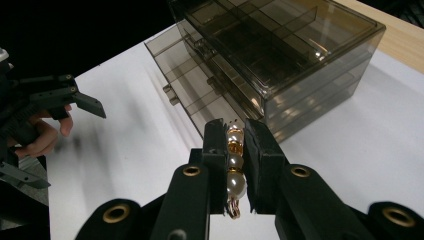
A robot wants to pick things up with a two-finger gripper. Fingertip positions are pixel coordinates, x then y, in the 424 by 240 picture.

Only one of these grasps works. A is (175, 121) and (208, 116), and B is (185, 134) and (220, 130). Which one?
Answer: A

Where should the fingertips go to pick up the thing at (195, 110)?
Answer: [[179, 117], [204, 116]]

